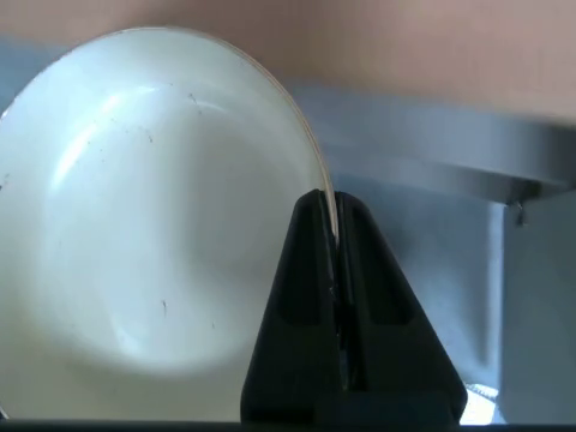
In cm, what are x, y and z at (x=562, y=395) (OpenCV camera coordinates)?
(32.5, 21.3, 45.0)

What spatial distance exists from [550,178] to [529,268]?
0.192 m

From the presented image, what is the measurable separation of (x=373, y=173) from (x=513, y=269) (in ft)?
0.997

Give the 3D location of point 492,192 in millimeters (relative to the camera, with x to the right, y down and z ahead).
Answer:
(380, -44, 711)

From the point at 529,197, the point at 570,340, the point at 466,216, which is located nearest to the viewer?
the point at 570,340

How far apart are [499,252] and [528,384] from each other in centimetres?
36.1

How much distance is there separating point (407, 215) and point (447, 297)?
209 mm

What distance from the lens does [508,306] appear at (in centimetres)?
68.0

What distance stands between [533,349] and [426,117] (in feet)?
1.205

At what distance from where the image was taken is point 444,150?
0.481m

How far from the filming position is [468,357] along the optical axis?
0.888 metres

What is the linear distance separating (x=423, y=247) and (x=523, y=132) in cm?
47.4

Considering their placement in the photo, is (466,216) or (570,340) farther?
(466,216)

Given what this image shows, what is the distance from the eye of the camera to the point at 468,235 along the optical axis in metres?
0.870

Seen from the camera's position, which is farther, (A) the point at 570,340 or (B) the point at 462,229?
(B) the point at 462,229

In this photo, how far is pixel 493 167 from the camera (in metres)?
0.465

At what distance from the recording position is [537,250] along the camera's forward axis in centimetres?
55.8

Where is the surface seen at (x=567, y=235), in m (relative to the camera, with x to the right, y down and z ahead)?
(0.341, 0.024, 0.464)

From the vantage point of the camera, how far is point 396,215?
2.979 ft

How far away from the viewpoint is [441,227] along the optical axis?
0.884 meters

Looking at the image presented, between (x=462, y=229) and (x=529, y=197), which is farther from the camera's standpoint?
(x=462, y=229)

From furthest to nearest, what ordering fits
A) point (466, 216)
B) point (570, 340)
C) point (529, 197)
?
point (466, 216) > point (529, 197) > point (570, 340)

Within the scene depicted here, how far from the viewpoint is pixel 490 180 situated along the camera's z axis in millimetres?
712
